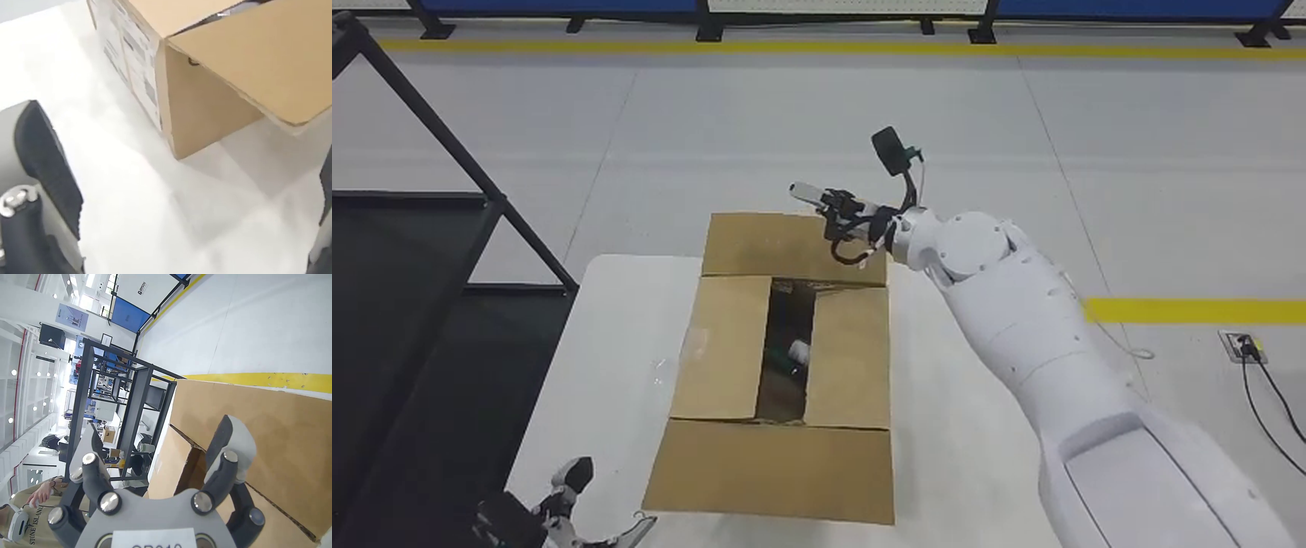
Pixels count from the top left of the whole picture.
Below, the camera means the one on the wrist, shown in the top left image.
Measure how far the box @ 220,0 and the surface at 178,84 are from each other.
about 7.1 cm
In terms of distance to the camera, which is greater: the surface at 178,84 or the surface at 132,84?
the surface at 132,84
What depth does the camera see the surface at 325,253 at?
about 7.9 cm
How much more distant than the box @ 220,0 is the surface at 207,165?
about 11.6 cm
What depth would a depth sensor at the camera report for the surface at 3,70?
about 44.4 cm
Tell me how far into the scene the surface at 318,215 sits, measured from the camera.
about 28.8 cm
